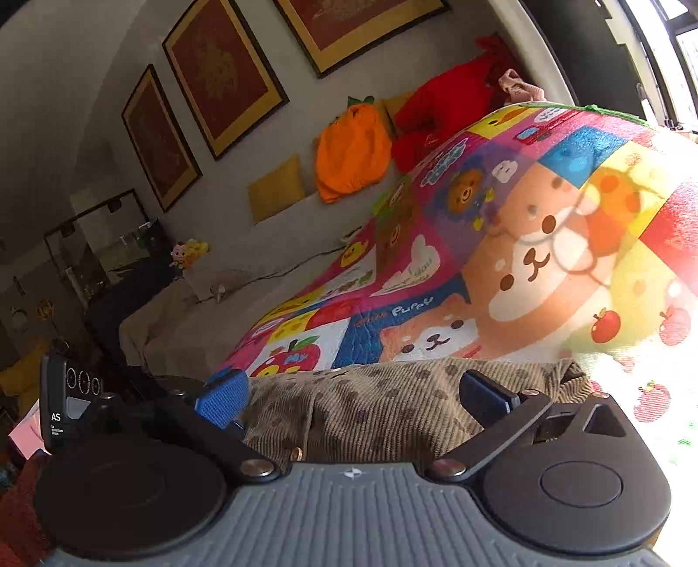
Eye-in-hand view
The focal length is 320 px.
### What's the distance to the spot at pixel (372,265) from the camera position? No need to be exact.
79 cm.

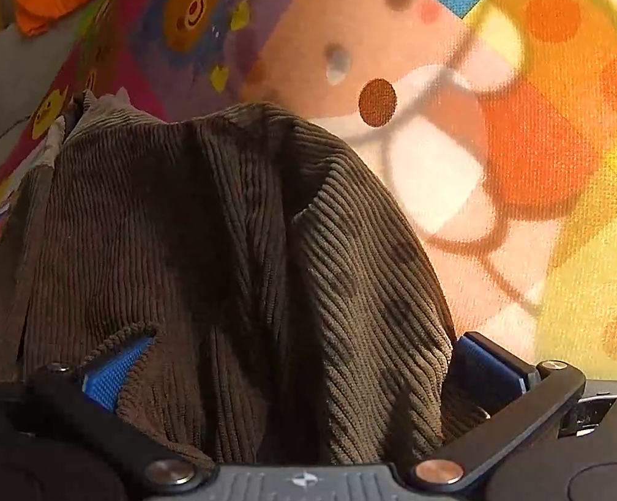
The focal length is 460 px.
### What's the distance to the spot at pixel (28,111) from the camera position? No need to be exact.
99 cm.

